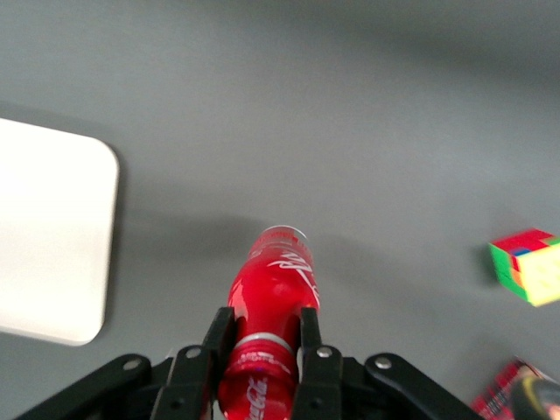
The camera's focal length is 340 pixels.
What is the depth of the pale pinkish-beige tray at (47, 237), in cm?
43.0
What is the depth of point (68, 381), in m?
0.442
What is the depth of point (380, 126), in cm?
37.3
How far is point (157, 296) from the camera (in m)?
0.416
